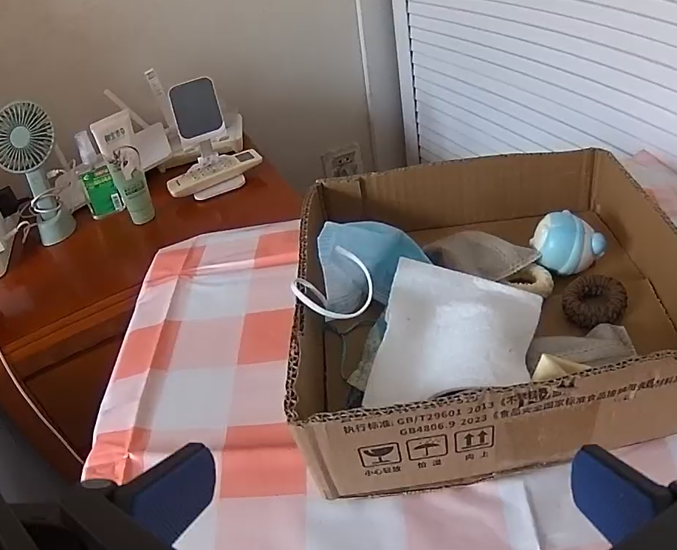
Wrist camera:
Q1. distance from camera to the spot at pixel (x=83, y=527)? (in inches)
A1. approximately 3.0in

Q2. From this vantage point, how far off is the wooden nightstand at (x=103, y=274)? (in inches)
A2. approximately 25.5in

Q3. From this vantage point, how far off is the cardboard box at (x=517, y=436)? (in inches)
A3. approximately 10.5in

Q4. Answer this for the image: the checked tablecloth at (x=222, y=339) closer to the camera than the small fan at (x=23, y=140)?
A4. yes

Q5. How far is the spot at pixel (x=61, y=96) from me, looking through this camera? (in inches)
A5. approximately 32.7in

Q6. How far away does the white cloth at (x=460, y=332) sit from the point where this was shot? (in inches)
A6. approximately 12.5in

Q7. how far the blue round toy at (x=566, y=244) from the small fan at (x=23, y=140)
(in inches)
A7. approximately 27.6in

